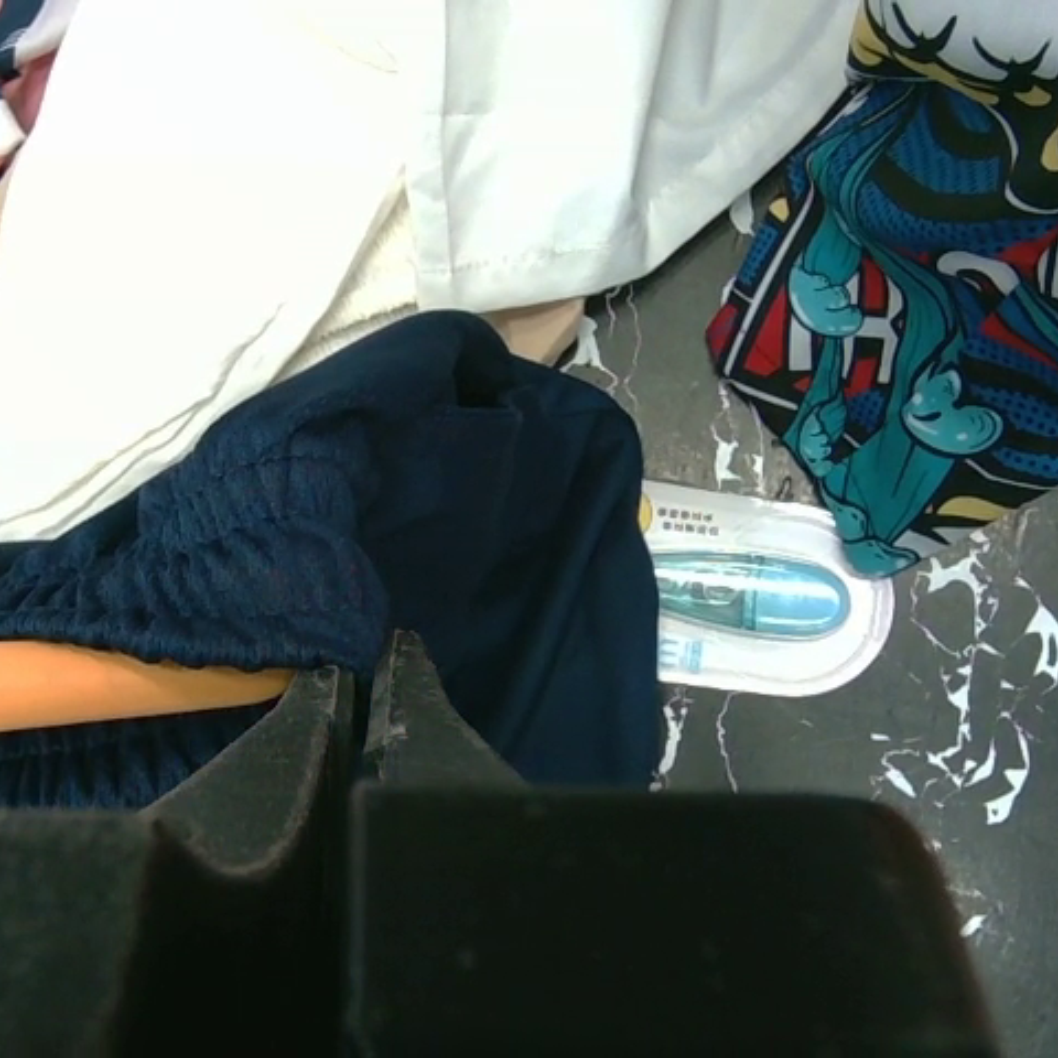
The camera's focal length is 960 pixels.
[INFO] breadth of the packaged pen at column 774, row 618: 8 cm.
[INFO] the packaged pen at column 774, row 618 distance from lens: 35 cm.
